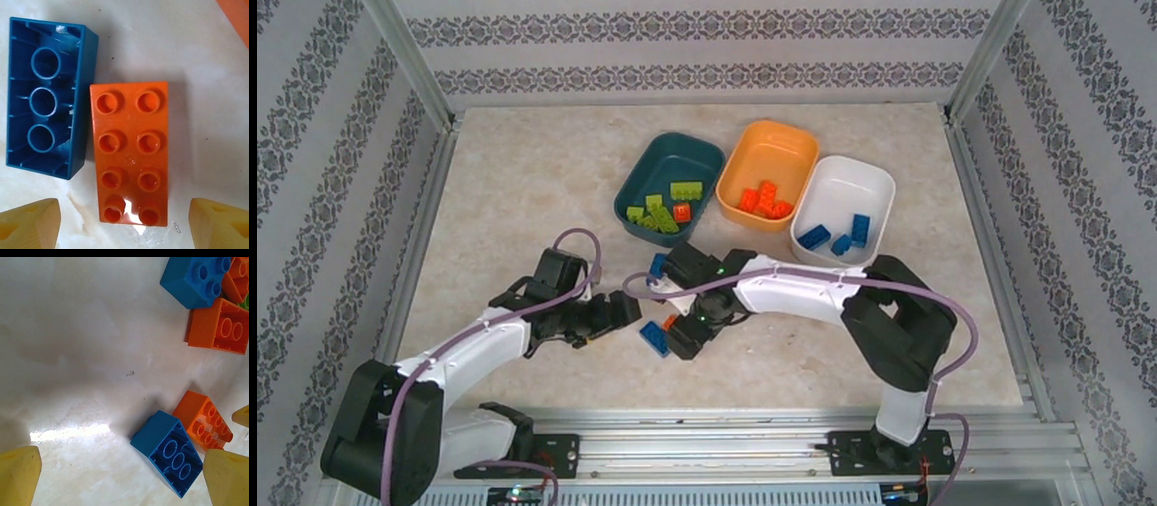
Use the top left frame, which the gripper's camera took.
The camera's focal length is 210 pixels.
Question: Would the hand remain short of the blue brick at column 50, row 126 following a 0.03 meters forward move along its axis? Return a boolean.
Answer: false

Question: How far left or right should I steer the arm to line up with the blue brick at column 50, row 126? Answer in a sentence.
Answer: The lateral move that lines the hand up with the blue brick at column 50, row 126 is 0.032 meters to the left.

